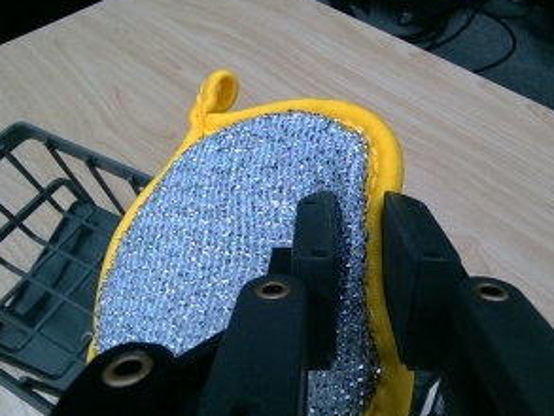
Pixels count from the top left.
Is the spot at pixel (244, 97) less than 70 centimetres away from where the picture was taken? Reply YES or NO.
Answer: YES
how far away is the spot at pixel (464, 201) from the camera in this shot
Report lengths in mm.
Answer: Roughly 282 millimetres from the viewpoint.
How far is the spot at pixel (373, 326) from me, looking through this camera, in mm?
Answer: Its depth is about 89 millimetres.
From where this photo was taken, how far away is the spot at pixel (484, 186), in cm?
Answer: It's roughly 28.7 centimetres from the lens.
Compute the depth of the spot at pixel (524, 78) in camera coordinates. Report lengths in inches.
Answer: 50.4 inches from the camera.
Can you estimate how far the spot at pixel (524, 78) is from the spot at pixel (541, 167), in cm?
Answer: It's about 123.3 centimetres.
